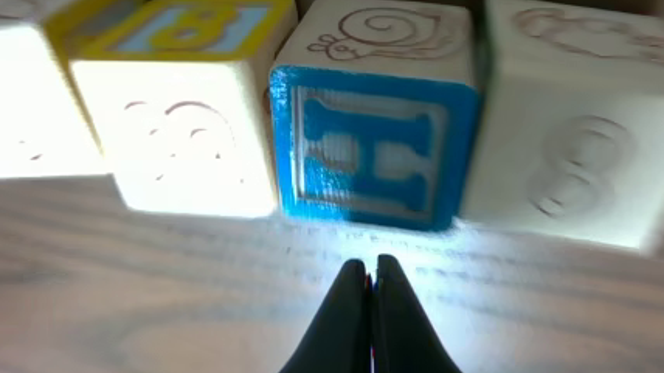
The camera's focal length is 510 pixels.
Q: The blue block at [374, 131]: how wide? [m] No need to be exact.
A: 0.03 m
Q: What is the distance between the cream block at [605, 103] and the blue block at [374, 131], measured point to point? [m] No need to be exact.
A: 0.03 m
